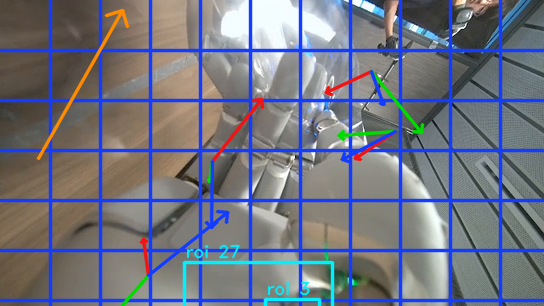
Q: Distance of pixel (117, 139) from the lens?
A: 292 millimetres
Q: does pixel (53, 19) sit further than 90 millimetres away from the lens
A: yes
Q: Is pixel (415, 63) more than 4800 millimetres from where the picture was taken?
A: no
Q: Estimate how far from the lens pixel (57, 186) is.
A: 231 millimetres
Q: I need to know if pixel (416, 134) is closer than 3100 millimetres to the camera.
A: yes
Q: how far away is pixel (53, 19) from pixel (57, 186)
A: 172 millimetres
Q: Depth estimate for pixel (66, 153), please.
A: 228 millimetres
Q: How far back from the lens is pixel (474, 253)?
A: 1230 millimetres
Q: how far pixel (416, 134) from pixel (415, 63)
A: 784 millimetres
